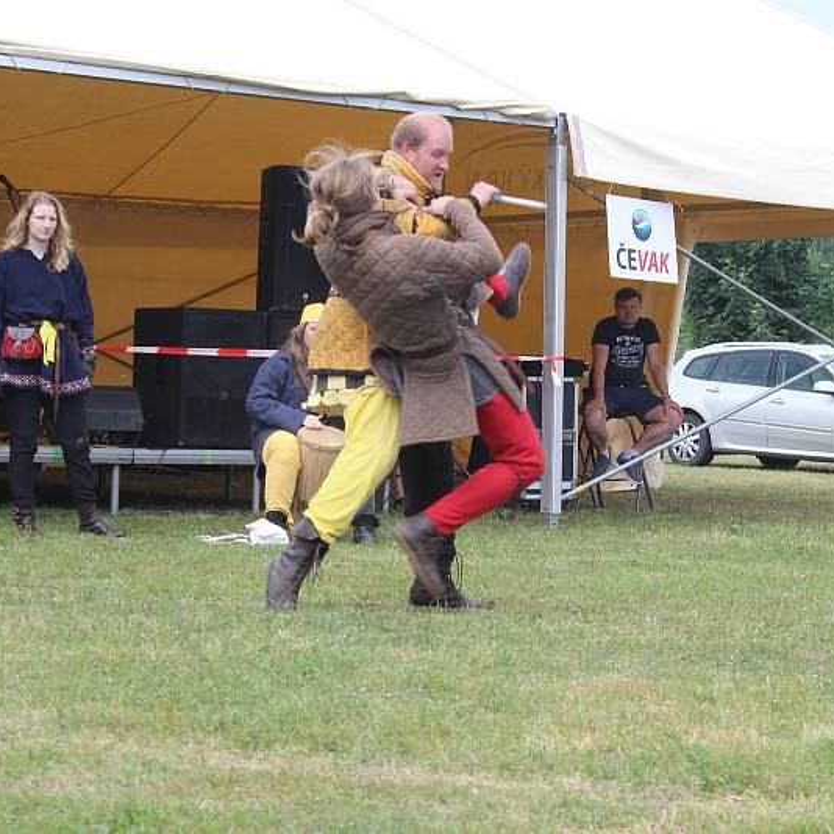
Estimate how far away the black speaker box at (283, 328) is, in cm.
1233.6
